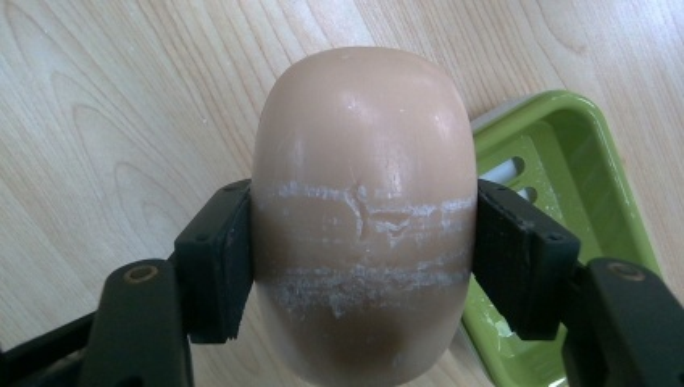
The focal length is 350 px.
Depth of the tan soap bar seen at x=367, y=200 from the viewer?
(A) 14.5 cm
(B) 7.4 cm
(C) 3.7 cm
B
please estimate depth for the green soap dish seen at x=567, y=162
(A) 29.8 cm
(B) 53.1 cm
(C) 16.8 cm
C
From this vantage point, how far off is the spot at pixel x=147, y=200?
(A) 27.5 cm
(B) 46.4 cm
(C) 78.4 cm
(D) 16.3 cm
D
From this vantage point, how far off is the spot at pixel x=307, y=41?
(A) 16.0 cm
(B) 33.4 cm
A
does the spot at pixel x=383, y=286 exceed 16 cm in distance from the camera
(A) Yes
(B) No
B
